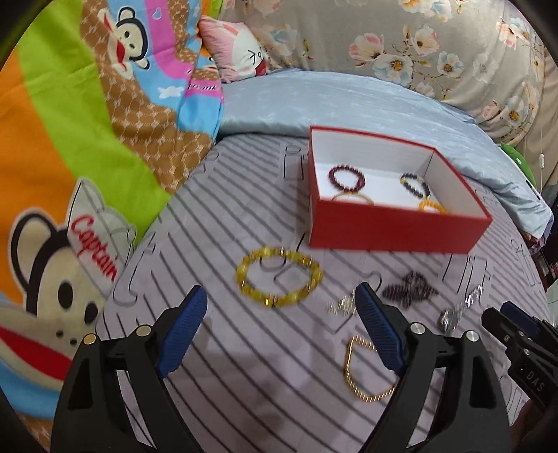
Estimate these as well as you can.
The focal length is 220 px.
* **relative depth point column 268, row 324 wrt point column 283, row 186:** -12 centimeters
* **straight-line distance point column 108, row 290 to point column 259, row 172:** 26 centimeters
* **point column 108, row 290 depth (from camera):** 17 centimeters
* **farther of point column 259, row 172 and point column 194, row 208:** point column 259, row 172
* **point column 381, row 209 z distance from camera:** 17 centimeters
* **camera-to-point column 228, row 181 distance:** 29 centimeters
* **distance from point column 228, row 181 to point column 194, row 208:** 7 centimeters
